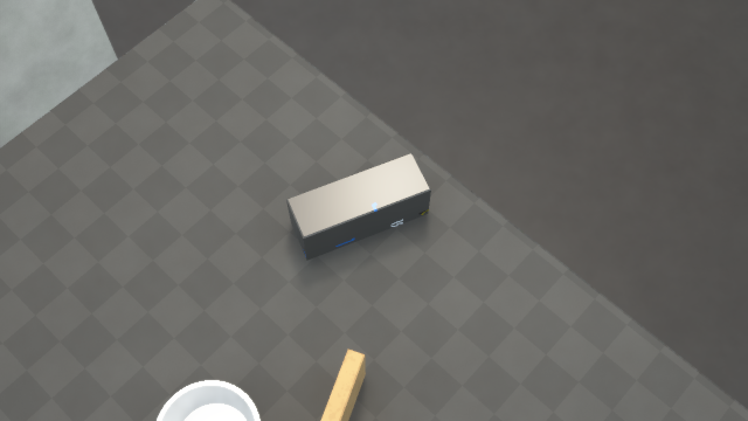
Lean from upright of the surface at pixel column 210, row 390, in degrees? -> 14
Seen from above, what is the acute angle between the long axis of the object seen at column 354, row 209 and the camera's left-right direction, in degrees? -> 23
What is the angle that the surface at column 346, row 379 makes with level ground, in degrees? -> 1
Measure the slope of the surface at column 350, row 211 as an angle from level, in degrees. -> 1
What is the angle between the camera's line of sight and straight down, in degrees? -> 27
